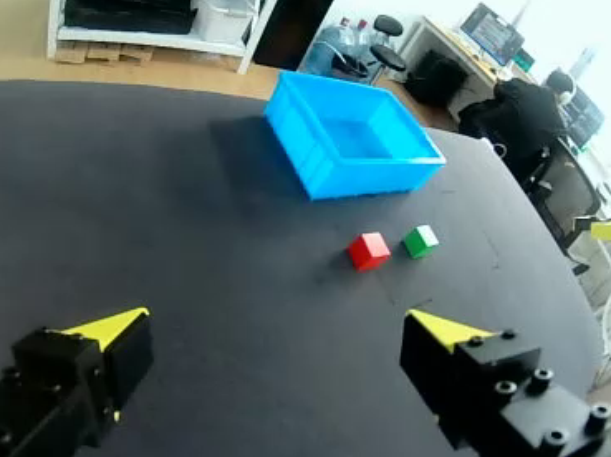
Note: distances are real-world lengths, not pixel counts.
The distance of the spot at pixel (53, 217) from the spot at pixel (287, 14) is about 1.98 m.
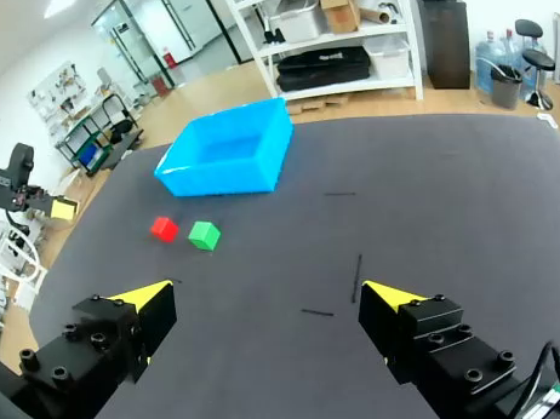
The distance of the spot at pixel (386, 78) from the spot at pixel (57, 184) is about 4.60 m.
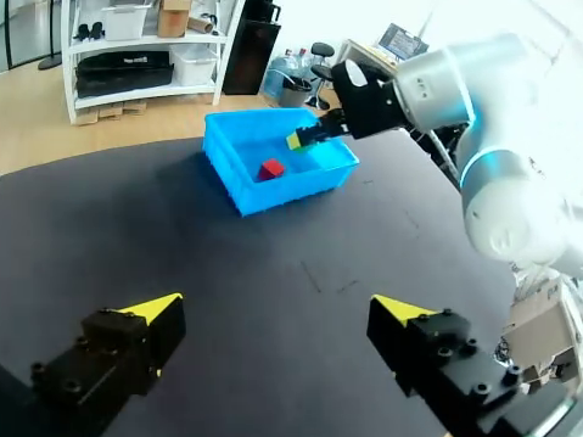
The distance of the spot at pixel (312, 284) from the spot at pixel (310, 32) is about 2.49 m.
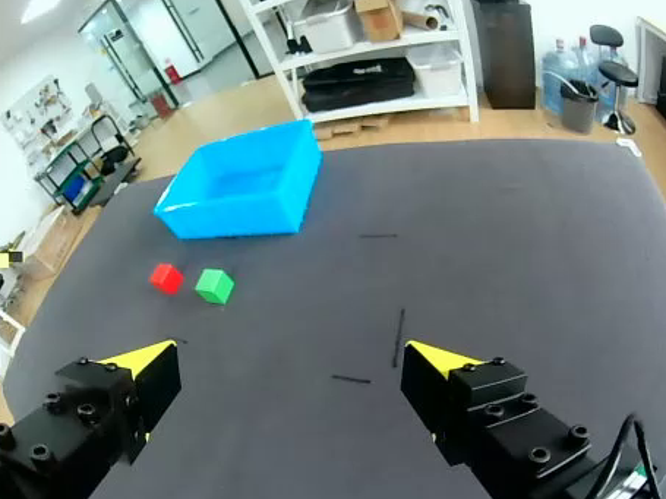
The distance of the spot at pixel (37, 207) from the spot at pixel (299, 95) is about 3.84 m.
